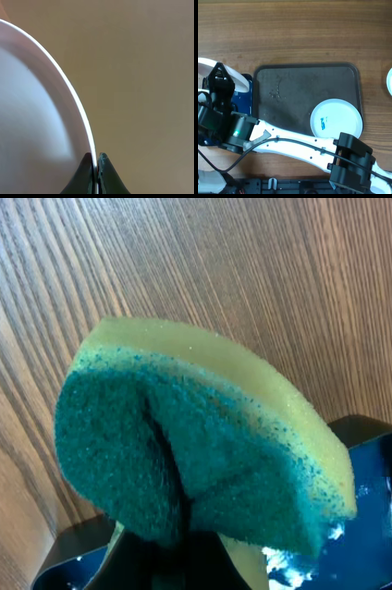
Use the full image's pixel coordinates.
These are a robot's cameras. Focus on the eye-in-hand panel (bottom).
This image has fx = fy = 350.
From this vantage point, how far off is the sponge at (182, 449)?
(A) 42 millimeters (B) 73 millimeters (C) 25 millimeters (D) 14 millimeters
B
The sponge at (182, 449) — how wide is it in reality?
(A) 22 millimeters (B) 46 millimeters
B
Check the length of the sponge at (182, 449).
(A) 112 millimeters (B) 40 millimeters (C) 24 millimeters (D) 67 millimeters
D
